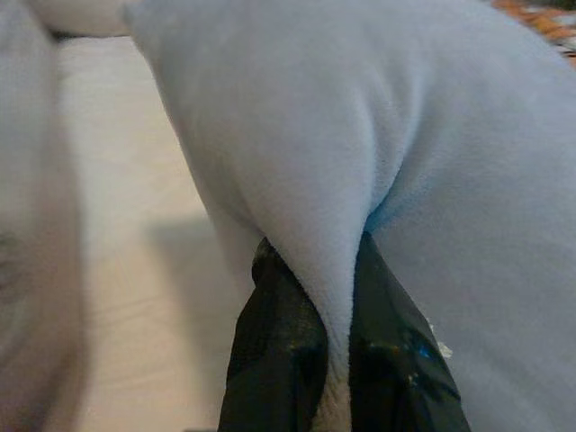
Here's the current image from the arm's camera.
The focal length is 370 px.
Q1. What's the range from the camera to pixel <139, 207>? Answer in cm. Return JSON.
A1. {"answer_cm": 42.1}

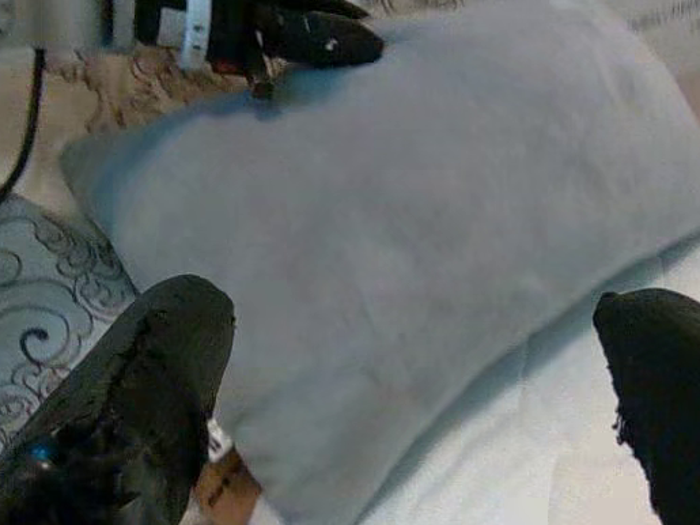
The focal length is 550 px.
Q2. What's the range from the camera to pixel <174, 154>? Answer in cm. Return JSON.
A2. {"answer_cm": 31.0}

